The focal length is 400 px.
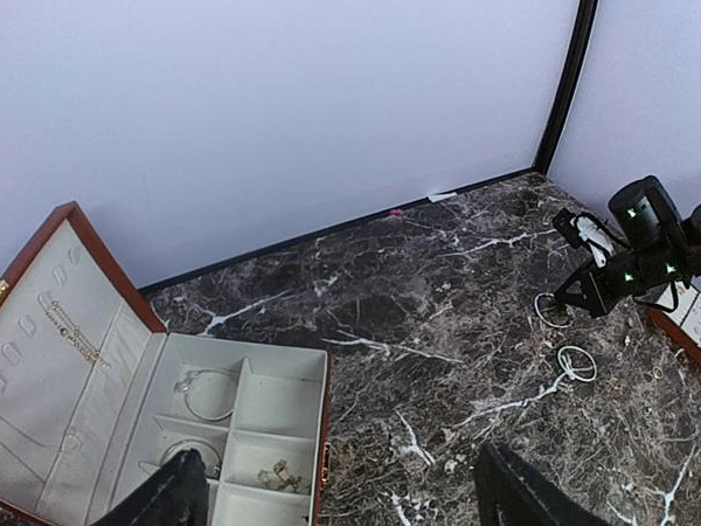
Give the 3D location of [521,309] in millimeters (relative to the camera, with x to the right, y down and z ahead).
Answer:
(240, 65, 526)

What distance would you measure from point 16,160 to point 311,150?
381 millimetres

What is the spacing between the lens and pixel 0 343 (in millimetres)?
195

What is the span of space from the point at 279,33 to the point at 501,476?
1.547 ft

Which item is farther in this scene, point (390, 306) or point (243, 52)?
point (390, 306)

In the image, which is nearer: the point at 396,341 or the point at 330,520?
the point at 330,520

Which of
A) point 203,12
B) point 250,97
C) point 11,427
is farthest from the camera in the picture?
point 250,97

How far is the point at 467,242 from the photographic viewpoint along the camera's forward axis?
2.048 feet

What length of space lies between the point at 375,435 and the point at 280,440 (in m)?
0.101

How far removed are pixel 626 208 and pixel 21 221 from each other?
69.6 cm

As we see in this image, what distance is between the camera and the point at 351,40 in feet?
1.517

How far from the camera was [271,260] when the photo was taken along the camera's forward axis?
1.843 feet

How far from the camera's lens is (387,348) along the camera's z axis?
0.466 m

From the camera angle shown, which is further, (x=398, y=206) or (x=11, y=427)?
(x=398, y=206)

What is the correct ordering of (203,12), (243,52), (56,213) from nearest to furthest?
(56,213) → (203,12) → (243,52)

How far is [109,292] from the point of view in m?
0.323

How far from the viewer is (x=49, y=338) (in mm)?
245

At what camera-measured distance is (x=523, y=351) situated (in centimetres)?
47.3

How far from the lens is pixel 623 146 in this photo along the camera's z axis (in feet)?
2.287

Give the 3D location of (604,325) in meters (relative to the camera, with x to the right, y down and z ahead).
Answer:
(0.379, 0.093, 0.512)

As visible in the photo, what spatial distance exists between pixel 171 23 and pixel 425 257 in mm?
458

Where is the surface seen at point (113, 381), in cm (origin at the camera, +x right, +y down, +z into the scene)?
(-21.2, 10.8, 30.8)

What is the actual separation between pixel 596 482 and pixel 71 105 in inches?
27.42
